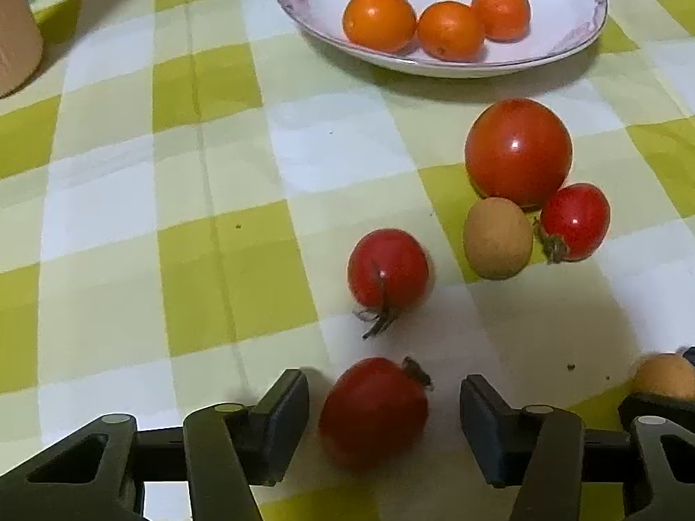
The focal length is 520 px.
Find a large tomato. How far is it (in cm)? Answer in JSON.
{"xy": [519, 152], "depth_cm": 18.6}
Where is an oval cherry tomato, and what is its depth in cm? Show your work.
Pixel: (576, 219)
Opposite edges: (573, 184), (573, 262)
Apparent size = 262 - 184 = 78 px
True size ≈ 3.0 cm
Depth = focal length × true size / apparent size = 520 × 3.0 / 78 = 20.0 cm
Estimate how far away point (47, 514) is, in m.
0.057
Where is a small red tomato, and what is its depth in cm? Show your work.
Pixel: (373, 412)
Opposite edges: (320, 412), (428, 417)
Apparent size = √((428 - 320)² + (417 - 412)²) = 108 px
True size ≈ 3.1 cm
Depth = focal length × true size / apparent size = 520 × 3.1 / 108 = 14.9 cm
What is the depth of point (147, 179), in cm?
21.1
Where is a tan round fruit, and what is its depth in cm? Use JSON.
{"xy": [496, 237], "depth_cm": 18.2}
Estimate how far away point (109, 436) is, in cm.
8.5
